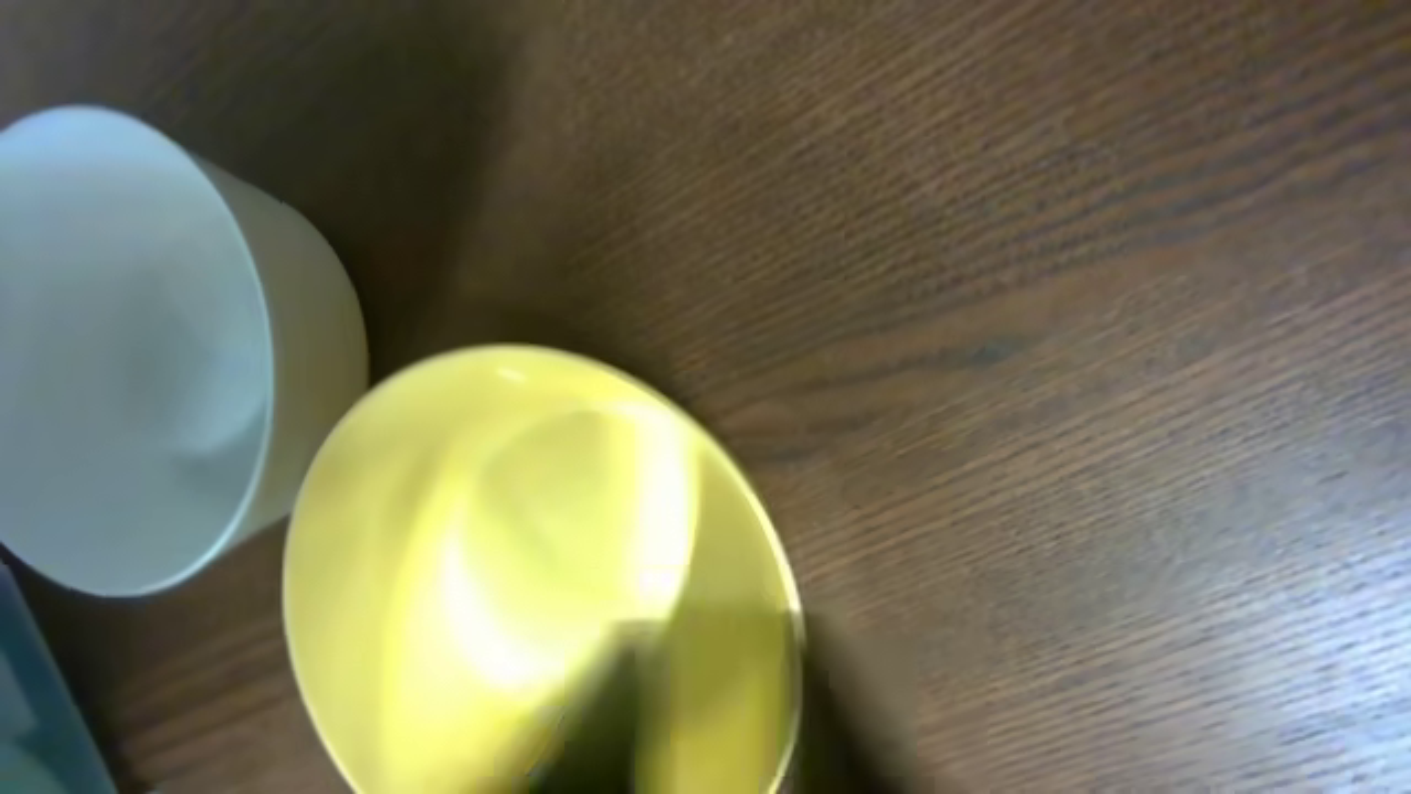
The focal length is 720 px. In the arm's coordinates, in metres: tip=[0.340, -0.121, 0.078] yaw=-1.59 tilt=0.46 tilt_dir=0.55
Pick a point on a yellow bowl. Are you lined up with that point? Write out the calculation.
Yellow bowl: at (510, 576)
Where the gripper would land: (790, 520)
Offset right in the image ~ -0.071 m
Offset up in the image ~ -0.016 m
Image right, in the arm's axes = (cos(yaw), sin(yaw)) = (cos(-1.59), sin(-1.59)) = (-0.019, -1.000)
Image up, in the arm's axes = (-sin(yaw), cos(yaw)) = (1.000, -0.019)
Move = offset right * image right + offset up * image up = -0.071 * (-0.019, -1.000) + (-0.016) * (1.000, -0.019) = (-0.015, 0.071) m
Goal = tip + move = (0.340, -0.121) + (-0.015, 0.071) = (0.325, -0.050) m
Length of the move = sqrt((-0.015)**2 + 0.071**2) = 0.073 m
Lined up (within 0.02 m)? 0.073 >= 0.02, so no
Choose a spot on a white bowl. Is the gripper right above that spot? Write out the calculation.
White bowl: at (133, 356)
Where the gripper would land: (790, 520)
Offset right in the image ~ -0.206 m
Offset up in the image ~ 0.041 m
Image right, in the arm's axes = (cos(yaw), sin(yaw)) = (cos(-1.59), sin(-1.59)) = (-0.019, -1.000)
Image up, in the arm's axes = (-sin(yaw), cos(yaw)) = (1.000, -0.019)
Move = offset right * image right + offset up * image up = -0.206 * (-0.019, -1.000) + 0.041 * (1.000, -0.019) = (0.045, 0.205) m
Goal = tip + move = (0.340, -0.121) + (0.045, 0.205) = (0.385, 0.084) m
Length of the move = sqrt(0.045**2 + 0.205**2) = 0.210 m
Lined up (within 0.02 m)? 0.210 >= 0.02, so no
